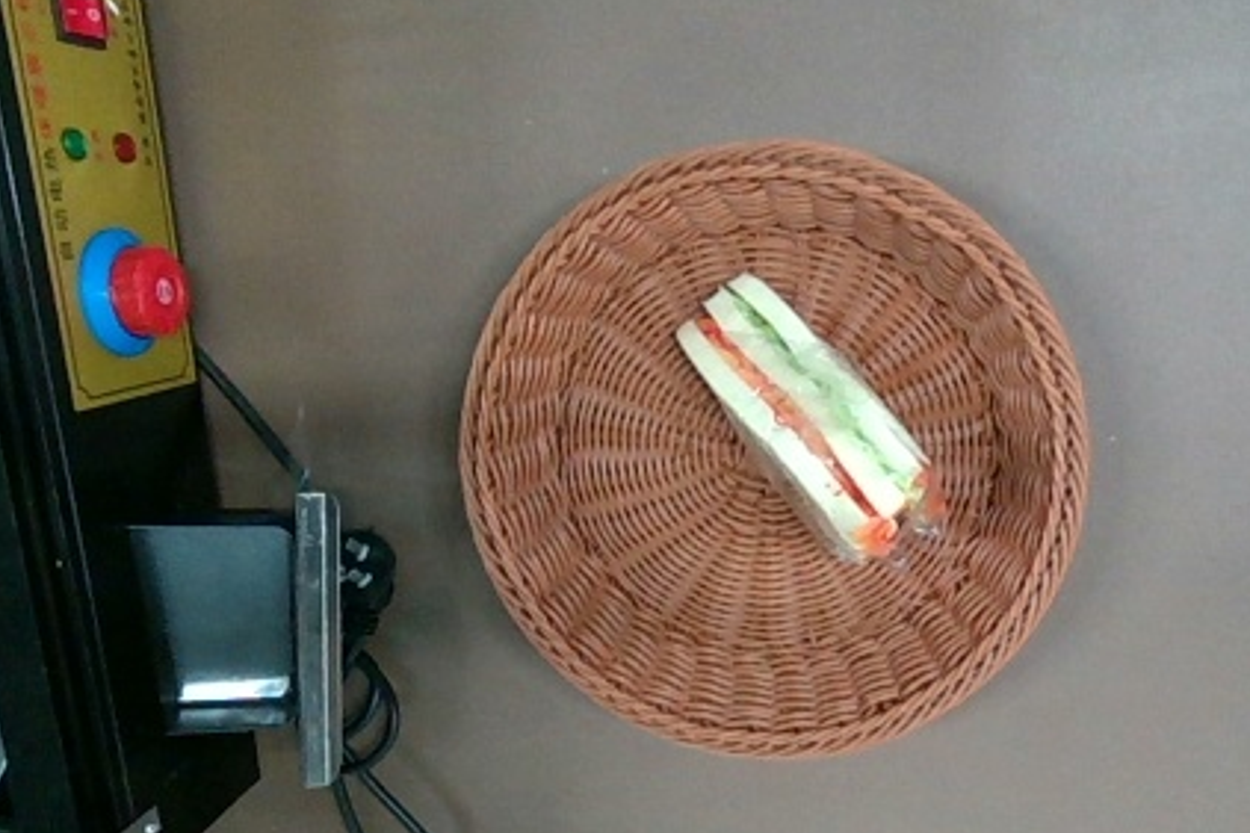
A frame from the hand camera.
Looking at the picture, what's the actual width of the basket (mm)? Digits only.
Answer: 292
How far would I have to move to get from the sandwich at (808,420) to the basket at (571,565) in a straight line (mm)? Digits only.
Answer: 169
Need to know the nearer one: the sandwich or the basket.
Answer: sandwich
